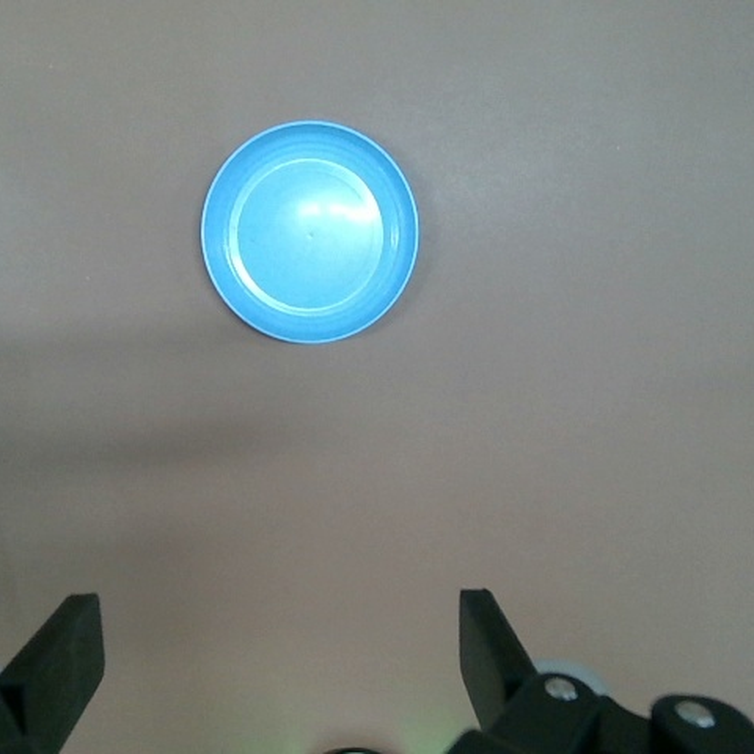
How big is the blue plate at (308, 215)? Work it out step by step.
True size ≈ 20.0 cm
Edges: (309, 121), (309, 343)
Apparent size = 343 - 121 = 222 px
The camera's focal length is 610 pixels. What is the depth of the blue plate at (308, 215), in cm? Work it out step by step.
Distance from the camera = focal length · true size / apparent size = 610 · 20.0 / 222 = 55.0 cm
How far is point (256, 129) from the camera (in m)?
0.549
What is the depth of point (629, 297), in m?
0.584
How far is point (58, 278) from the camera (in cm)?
57.8
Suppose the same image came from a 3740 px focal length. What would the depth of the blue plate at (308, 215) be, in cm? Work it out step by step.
Distance from the camera = focal length · true size / apparent size = 3740 · 20.0 / 222 = 336.9 cm
